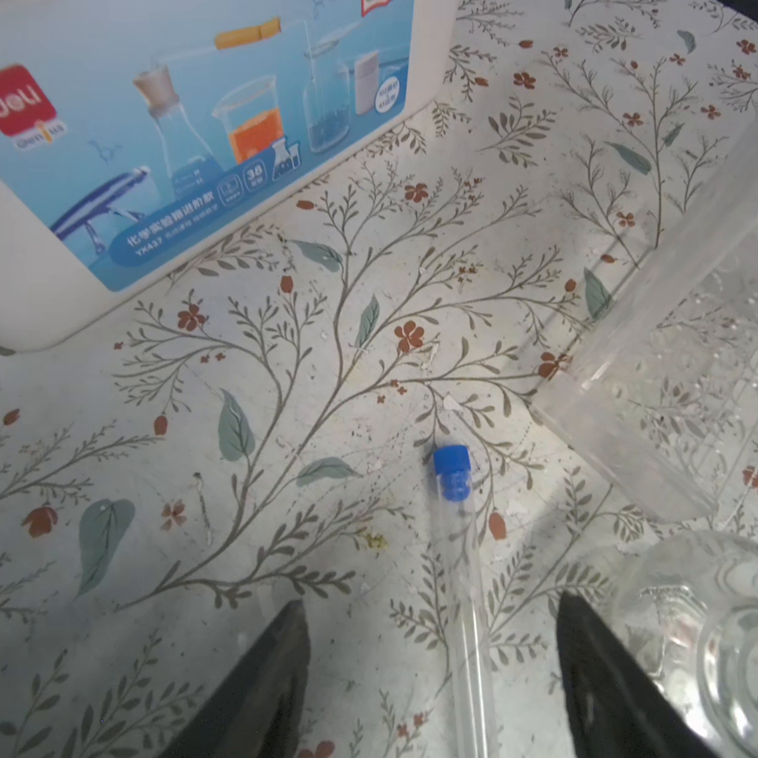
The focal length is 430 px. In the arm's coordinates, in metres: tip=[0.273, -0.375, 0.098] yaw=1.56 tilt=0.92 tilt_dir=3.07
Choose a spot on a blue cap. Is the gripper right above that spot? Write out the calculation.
Blue cap: at (450, 463)
Spot straight below the gripper: (412, 615)
Error right in the picture ≈ 0.014 m
Error up in the picture ≈ 0.053 m
Picture right, in the arm's axes = (cos(yaw), sin(yaw)) = (cos(1.56), sin(1.56)) = (0.011, 1.000)
Picture up, in the arm's axes = (-sin(yaw), cos(yaw)) = (-1.000, 0.011)
Move = error right · picture right + error up · picture up = 0.014 · (0.011, 1.000) + 0.053 · (-1.000, 0.011) = (-0.053, 0.015) m
Goal = tip + move = (0.273, -0.375) + (-0.053, 0.015) = (0.220, -0.360) m
Length of the move = √((-0.053)² + 0.015²) = 0.055 m
Lined up (within 0.02 m)? 0.055 ≥ 0.02, so no
